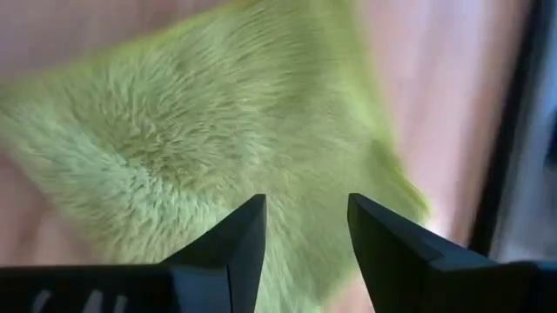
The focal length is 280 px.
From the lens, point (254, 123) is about 14.2 cm away.
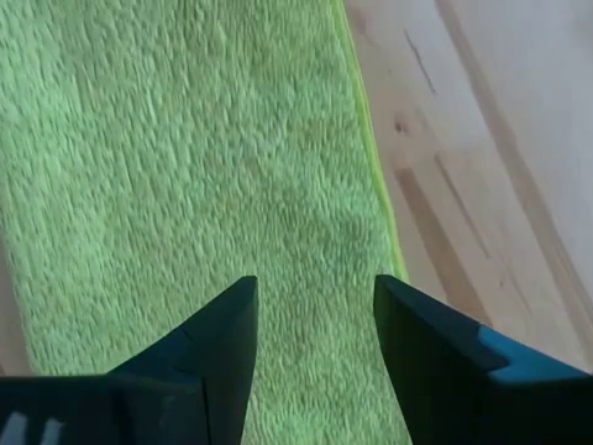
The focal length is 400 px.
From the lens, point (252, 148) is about 16.3 cm away.
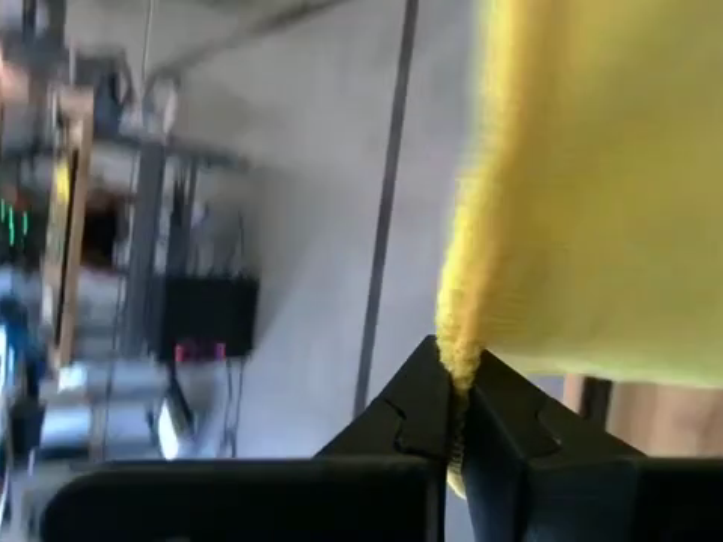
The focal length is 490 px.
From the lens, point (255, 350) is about 268.0 cm away.
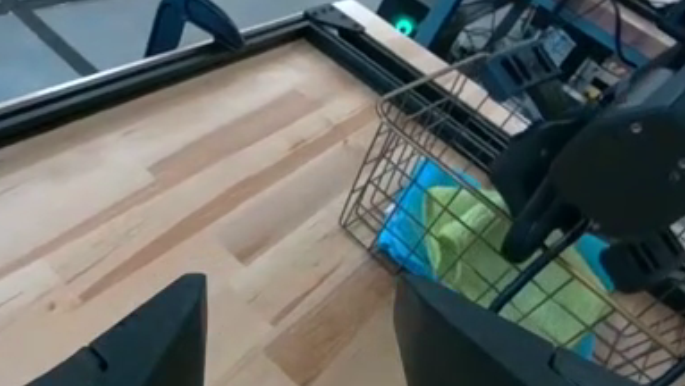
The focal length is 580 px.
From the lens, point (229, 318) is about 37.3 cm away.
